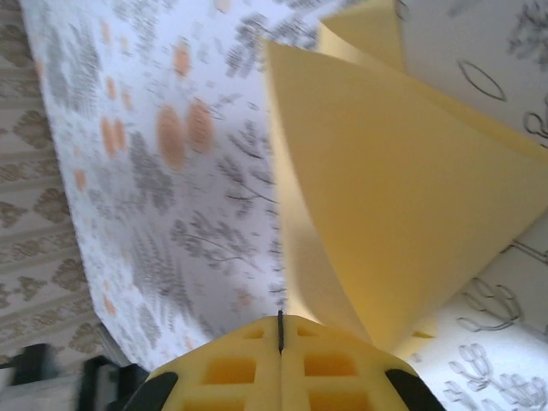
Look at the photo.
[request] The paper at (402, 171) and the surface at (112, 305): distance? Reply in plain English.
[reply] Best guess: 52.8 centimetres.
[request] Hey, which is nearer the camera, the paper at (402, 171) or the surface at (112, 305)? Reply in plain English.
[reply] It looks like the paper at (402, 171) is nearer.
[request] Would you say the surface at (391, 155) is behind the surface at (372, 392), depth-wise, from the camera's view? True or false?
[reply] True
